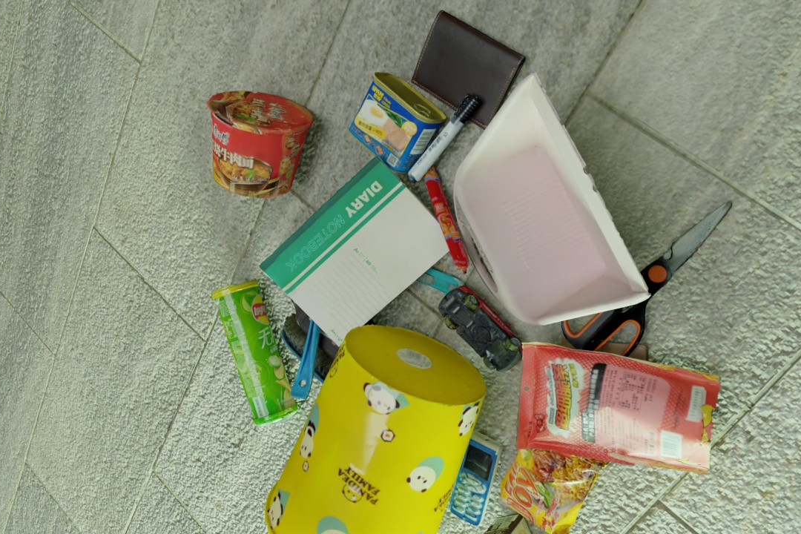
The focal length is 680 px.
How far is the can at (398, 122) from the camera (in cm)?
84.6
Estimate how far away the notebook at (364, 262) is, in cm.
86.0
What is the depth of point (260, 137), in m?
0.88
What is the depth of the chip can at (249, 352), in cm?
103.9
